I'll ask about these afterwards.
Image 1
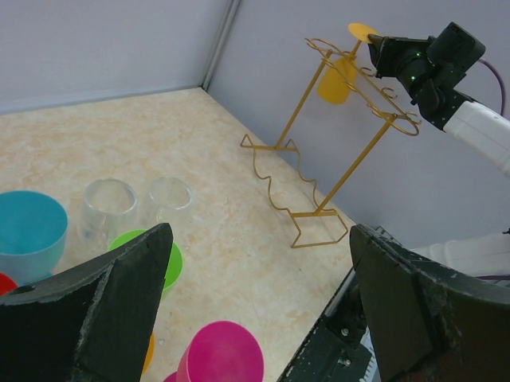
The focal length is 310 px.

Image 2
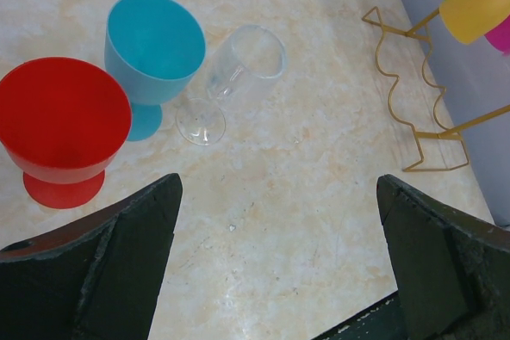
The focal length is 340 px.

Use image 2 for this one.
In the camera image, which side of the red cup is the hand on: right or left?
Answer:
Right
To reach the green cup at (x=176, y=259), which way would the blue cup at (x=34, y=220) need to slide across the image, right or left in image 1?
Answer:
Right
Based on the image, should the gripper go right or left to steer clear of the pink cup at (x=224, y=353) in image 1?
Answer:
Right
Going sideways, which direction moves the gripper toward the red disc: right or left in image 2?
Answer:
Left
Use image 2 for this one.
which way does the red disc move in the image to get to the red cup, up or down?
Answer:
Up
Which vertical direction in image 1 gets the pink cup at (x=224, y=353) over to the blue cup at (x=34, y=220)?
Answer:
Up
